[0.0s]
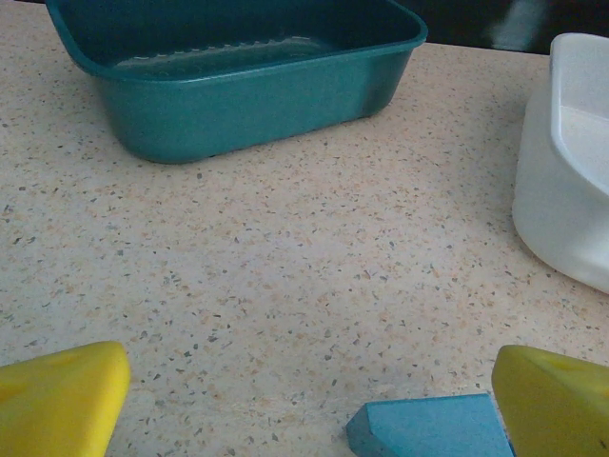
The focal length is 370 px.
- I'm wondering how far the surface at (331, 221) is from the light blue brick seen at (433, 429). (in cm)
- 12.5 centimetres
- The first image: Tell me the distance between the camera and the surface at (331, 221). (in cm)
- 22.3 centimetres
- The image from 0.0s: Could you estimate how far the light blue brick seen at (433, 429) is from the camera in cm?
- 12.5 centimetres
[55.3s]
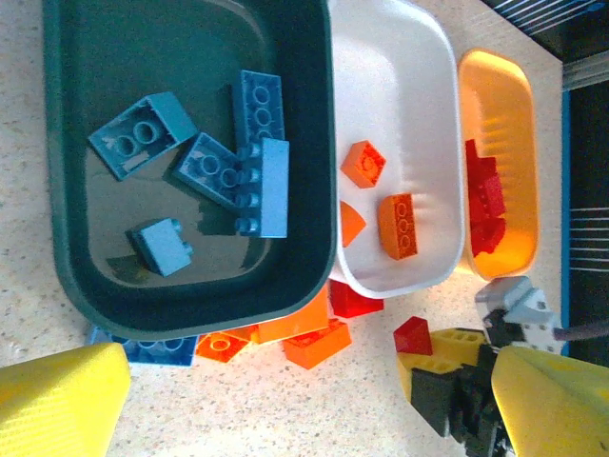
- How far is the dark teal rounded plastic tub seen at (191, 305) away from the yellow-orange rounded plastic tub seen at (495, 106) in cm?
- 44.2 centimetres
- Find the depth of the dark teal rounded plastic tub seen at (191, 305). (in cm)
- 24.0 centimetres
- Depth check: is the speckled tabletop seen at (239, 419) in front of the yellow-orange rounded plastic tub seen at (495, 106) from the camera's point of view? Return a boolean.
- true
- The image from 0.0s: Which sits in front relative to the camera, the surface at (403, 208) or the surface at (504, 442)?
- the surface at (504, 442)
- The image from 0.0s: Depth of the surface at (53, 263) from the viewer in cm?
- 18.2 centimetres
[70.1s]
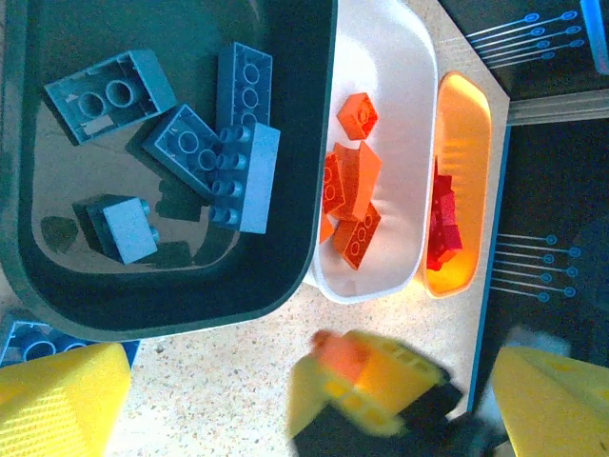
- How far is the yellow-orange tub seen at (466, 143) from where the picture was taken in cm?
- 48.9 centimetres
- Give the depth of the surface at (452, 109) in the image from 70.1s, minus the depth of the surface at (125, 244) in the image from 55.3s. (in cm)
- 23.2 centimetres
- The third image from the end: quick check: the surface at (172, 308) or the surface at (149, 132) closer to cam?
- the surface at (172, 308)
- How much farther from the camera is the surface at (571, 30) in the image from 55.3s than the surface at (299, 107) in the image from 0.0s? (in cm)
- 33.9 centimetres
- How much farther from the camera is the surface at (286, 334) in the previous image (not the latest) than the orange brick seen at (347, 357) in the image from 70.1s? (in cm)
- 4.7 centimetres
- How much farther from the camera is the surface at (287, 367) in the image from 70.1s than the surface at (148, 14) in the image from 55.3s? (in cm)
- 9.0 centimetres
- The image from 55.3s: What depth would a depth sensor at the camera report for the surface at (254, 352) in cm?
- 29.7 centimetres
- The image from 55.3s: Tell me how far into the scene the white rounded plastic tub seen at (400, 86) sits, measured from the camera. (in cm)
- 38.6 centimetres
